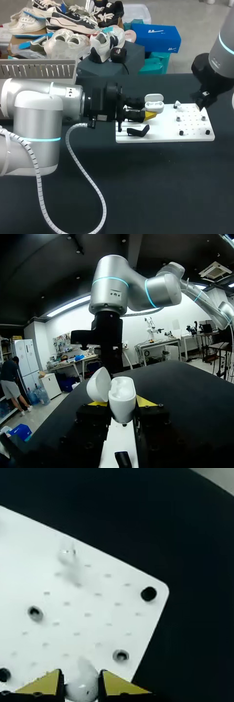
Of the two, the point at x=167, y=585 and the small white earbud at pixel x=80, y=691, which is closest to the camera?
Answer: The small white earbud at pixel x=80, y=691.
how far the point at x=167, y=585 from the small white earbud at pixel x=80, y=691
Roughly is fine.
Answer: 6 inches.
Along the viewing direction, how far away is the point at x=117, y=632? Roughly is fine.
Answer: 8 inches.
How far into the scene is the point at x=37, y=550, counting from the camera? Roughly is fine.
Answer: 8 inches.
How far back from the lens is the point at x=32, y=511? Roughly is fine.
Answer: 9 inches.
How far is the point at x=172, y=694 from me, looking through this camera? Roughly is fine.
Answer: 8 inches.
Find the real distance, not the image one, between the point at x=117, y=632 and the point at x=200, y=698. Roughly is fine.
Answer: 4 inches.
